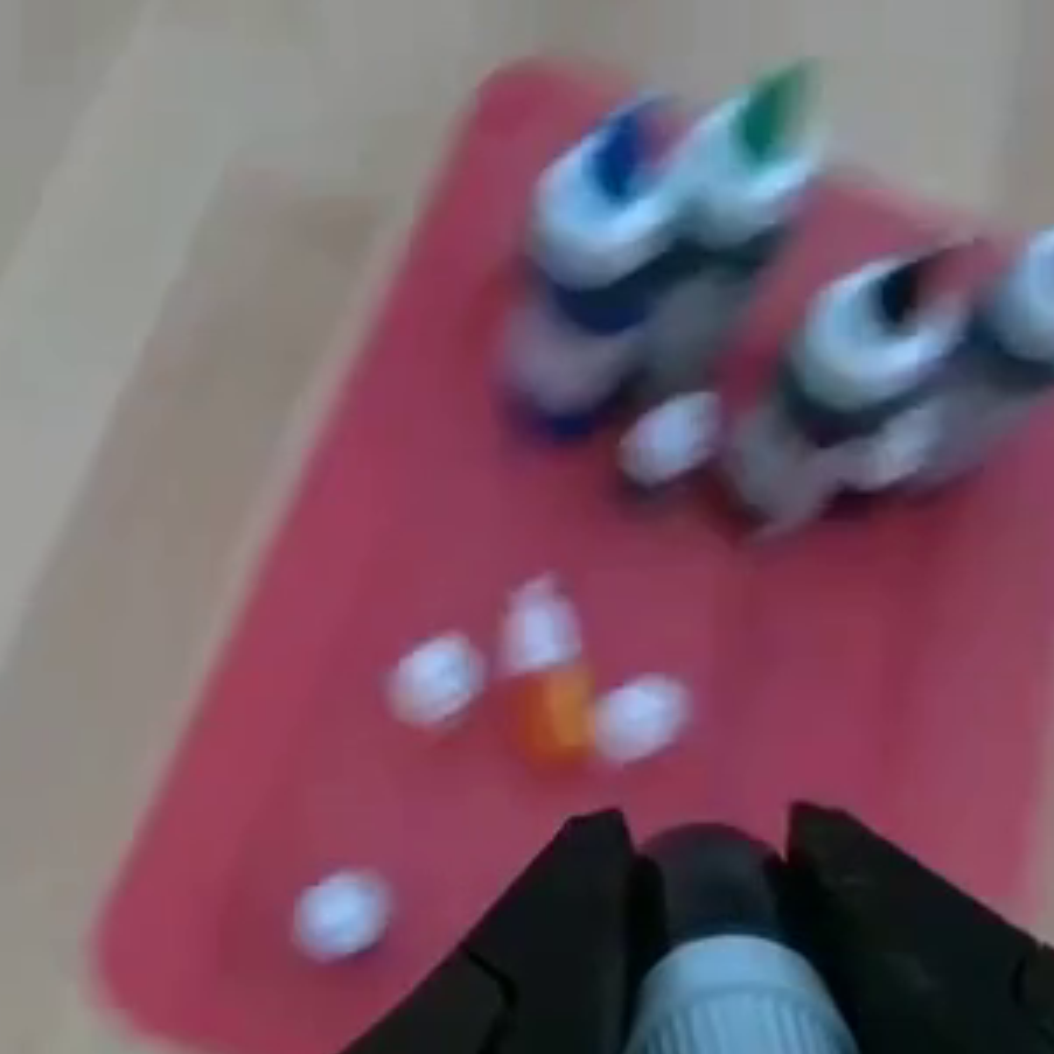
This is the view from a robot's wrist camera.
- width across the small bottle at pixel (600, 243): 3.3 cm
